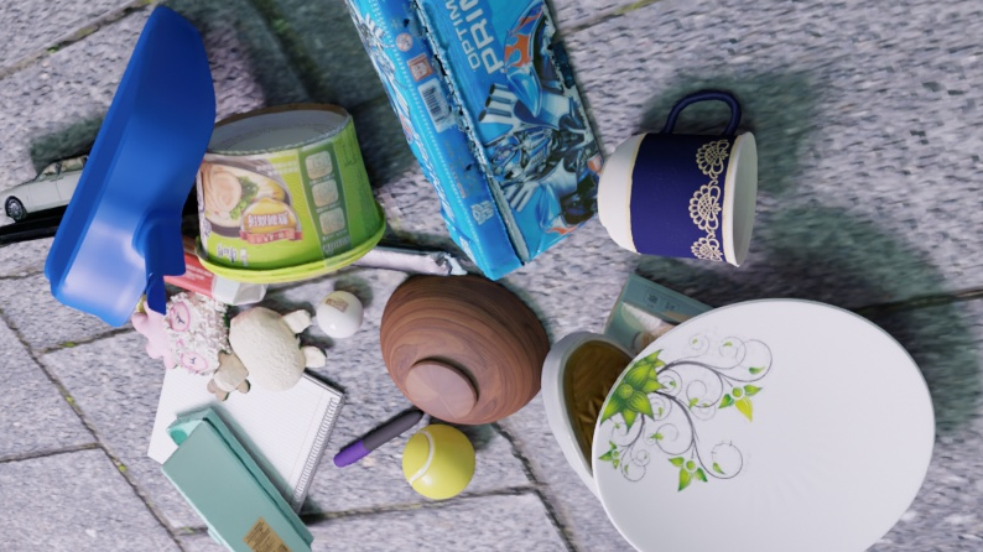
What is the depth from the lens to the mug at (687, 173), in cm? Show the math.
Opposite edges: (701, 90), (701, 260)
Actual size parallel to the image plane ≈ 11.2 cm
Size in the image = 260 - 90 = 170 px
Focal length ≈ 1140 px
Distance = focal length · actual size / size in the image = 1140 · 11.2 / 170 = 75.1 cm
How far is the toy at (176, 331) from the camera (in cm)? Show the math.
Opposite edges: (131, 323), (227, 323)
Actual size parallel to the image plane ≈ 8.9 cm
Size in the image = 227 - 131 = 96 px
Distance = focal length · actual size / size in the image = 1140 · 8.9 / 96 = 105.7 cm
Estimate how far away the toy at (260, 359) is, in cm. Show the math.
Opposite edges: (219, 358), (326, 358)
Actual size parallel to the image plane ≈ 9.7 cm
Size in the image = 326 - 219 = 107 px
Distance = focal length · actual size / size in the image = 1140 · 9.7 / 107 = 103.3 cm
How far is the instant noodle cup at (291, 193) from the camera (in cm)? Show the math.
Opposite edges: (197, 210), (383, 211)
Actual size parallel to the image plane ≈ 13.8 cm
Size in the image = √((383 - 197)² + (211 - 210)²) = 186 px
Distance = focal length · actual size / size in the image = 1140 · 13.8 / 186 = 84.6 cm
